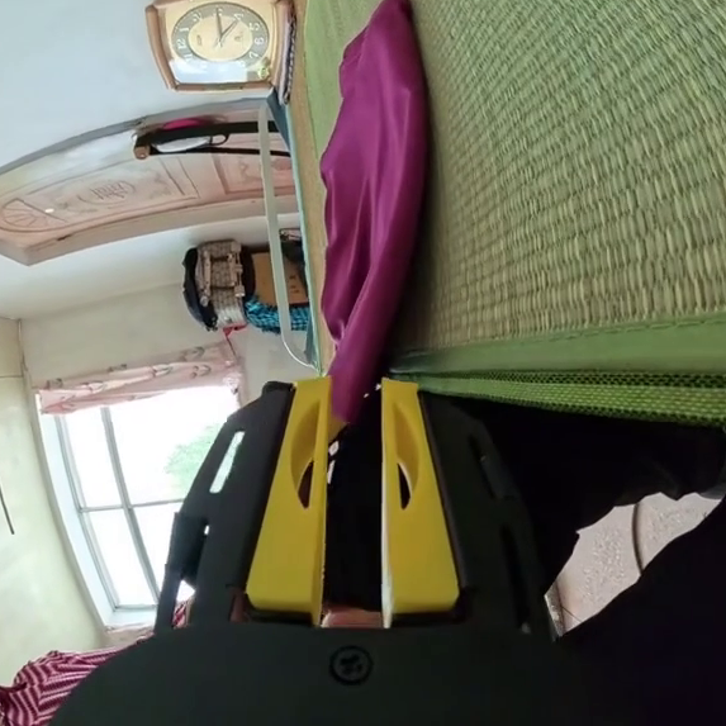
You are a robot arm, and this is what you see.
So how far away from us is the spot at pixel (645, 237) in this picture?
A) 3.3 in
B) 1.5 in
A
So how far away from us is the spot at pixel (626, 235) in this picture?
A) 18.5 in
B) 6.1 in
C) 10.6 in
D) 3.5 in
D
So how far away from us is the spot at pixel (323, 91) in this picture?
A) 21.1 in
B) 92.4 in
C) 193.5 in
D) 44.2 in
A
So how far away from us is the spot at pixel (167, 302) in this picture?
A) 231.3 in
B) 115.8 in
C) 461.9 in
B
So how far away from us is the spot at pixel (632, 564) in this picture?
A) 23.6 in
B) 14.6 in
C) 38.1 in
A
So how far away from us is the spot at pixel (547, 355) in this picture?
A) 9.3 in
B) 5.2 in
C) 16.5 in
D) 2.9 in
B
